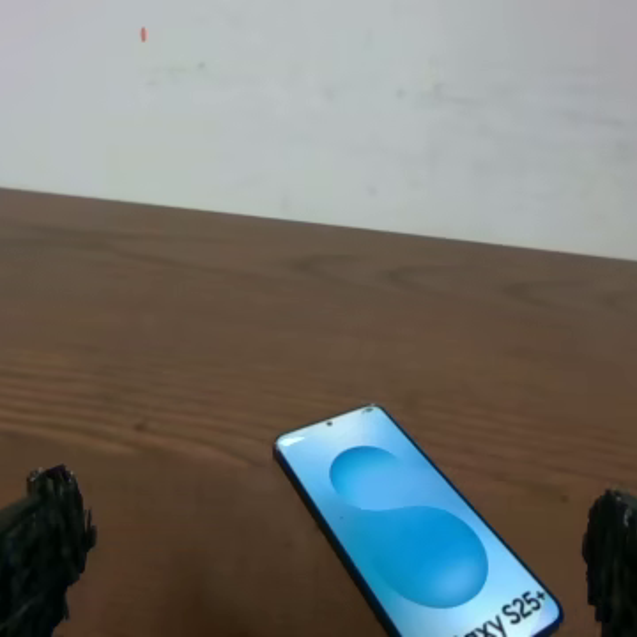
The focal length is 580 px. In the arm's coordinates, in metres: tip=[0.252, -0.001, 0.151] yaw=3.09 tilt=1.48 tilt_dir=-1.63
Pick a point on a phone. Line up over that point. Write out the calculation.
Phone: pixel (448, 586)
Going straight down, the gripper lands: below the image
Offset right in the image ≈ 0.069 m
Offset up in the image ≈ 0.097 m
Image right, in the arm's axes = (cos(yaw), sin(yaw)) = (cos(3.09), sin(3.09)) = (-0.999, 0.052)
Image up, in the arm's axes = (-sin(yaw), cos(yaw)) = (-0.052, -0.999)
Move = offset right * image right + offset up * image up = 0.069 * (-0.999, 0.052) + 0.097 * (-0.052, -0.999) = (-0.074, -0.093) m
Target = tip + move = (0.252, -0.001) + (-0.074, -0.093) = (0.178, -0.094) m
Length of the move = sqrt((-0.074)^2 + (-0.093)^2) = 0.119 m
Already lined up (within 0.02 m)? 0.119 >= 0.02, so no
